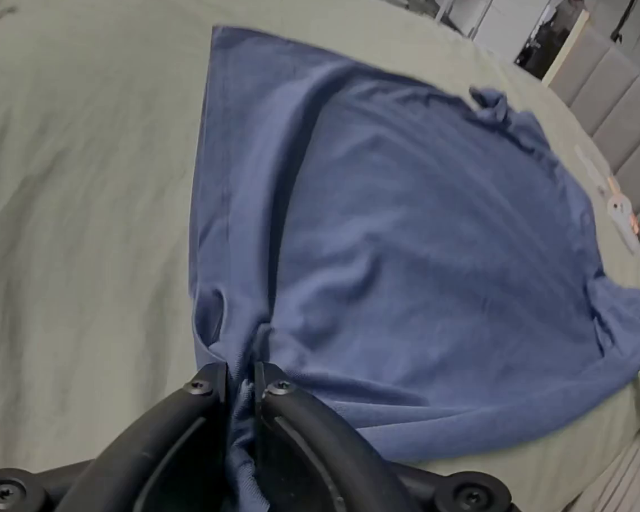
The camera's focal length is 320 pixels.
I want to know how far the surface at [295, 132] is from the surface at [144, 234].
The distance is about 14 cm.

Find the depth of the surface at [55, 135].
That's 18 cm.

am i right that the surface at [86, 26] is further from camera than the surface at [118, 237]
Yes

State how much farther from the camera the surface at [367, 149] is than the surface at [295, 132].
It's 4 cm deeper.

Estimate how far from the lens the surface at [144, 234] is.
Its depth is about 18 cm.

